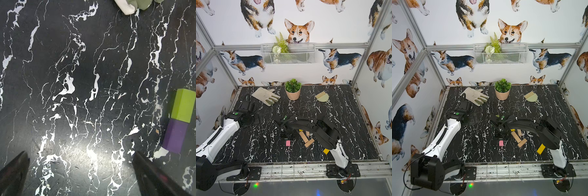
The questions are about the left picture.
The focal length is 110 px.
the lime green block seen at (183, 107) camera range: 21.8cm
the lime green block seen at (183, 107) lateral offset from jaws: 20.0cm right
